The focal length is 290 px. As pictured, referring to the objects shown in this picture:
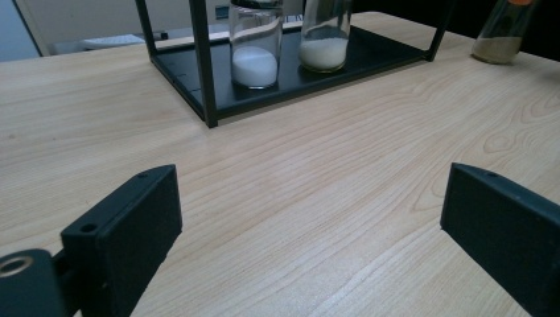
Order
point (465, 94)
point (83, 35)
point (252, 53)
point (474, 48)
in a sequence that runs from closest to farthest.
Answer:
point (252, 53), point (465, 94), point (474, 48), point (83, 35)

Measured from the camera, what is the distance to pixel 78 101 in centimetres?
31.6

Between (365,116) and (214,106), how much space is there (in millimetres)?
165

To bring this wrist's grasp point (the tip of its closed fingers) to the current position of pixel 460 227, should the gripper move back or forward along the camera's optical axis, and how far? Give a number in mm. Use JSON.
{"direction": "back", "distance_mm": 22}

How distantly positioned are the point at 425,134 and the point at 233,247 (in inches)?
9.18

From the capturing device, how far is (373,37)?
0.523 metres

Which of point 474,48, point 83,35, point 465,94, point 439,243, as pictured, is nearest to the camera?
point 439,243

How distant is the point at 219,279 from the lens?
168 millimetres

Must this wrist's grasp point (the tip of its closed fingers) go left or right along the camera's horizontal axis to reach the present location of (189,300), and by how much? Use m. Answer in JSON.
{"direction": "left", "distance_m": 0.059}

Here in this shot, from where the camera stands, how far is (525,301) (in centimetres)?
7.1

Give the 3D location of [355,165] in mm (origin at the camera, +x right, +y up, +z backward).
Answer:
(67, -6, -255)

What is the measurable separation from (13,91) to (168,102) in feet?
0.577

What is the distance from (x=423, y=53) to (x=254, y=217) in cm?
41.6

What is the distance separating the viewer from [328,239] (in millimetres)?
192

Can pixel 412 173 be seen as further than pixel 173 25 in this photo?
No

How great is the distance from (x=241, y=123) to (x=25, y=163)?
18.5cm

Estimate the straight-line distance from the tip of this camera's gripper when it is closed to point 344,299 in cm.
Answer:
9.1

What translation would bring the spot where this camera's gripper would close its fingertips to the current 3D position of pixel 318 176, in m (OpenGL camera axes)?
(0.023, -0.007, -0.128)

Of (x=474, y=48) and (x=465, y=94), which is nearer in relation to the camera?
(x=465, y=94)

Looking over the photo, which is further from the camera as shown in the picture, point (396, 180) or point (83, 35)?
point (83, 35)

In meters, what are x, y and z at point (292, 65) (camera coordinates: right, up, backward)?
(0.017, 0.131, -0.401)

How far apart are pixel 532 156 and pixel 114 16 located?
1.566 m

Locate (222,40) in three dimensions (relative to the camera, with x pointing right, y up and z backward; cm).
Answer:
(-9.0, 18.6, -44.9)

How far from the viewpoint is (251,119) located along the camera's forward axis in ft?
1.000

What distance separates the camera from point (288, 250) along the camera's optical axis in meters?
0.185

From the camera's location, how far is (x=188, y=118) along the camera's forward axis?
0.300 metres

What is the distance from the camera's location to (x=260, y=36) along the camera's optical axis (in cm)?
29.4
